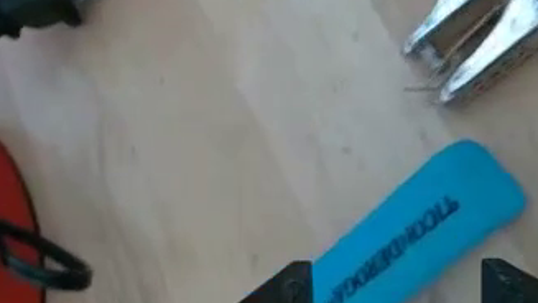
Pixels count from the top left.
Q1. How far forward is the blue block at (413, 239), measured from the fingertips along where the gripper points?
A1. ~0.7 inches

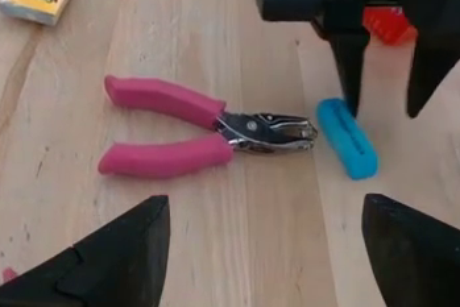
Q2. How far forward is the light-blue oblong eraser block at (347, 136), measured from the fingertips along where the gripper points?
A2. ~6.6 inches

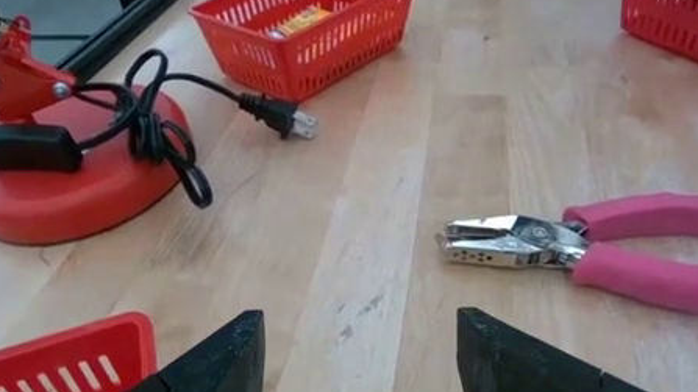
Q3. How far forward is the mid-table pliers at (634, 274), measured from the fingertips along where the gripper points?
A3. ~4.0 inches

